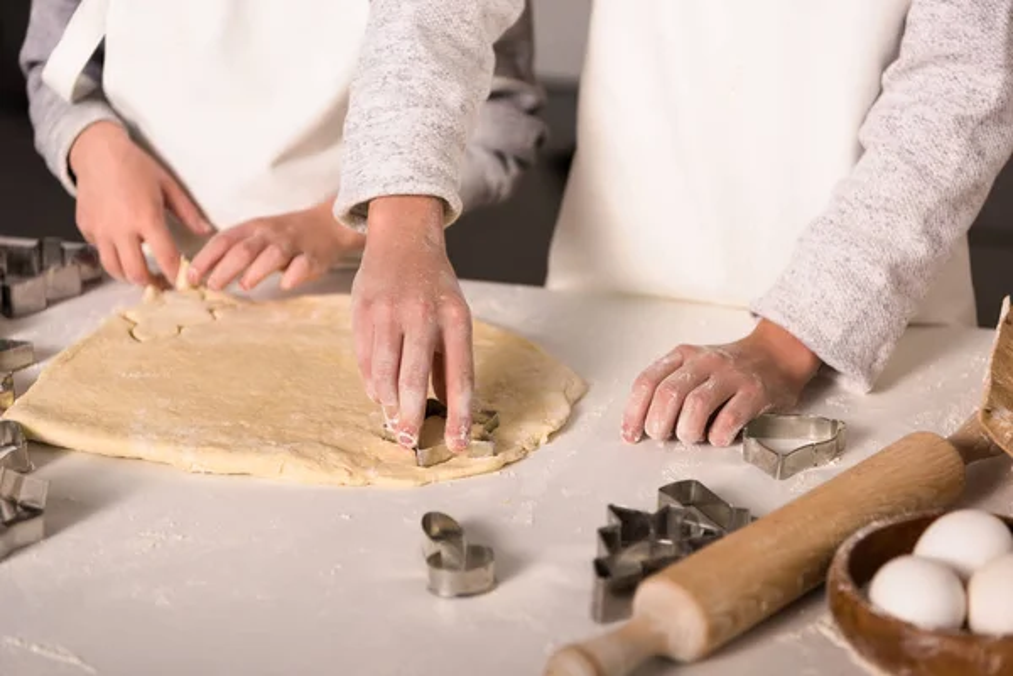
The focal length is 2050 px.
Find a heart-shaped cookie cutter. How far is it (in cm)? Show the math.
Position in the image: (792, 430)
Edge pixels: (743, 447), (845, 438)
Size in pixels = sqrt((845 - 743)^2 + (447 - 438)^2) = 102 px
Physical size ≈ 6.3 cm
Depth = focal length * physical size / size in pixels = 2050 * 6.3 / 102 = 126.6 cm
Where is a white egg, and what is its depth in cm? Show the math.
Position in the image: (920, 594)
Edge pixels: (873, 577), (966, 609)
Size in pixels = sqrt((966 - 873)^2 + (609 - 577)^2) = 98 px
Physical size ≈ 4.9 cm
Depth = focal length * physical size / size in pixels = 2050 * 4.9 / 98 = 102.5 cm
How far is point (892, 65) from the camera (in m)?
1.44
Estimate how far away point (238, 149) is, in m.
1.58
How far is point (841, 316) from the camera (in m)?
1.36
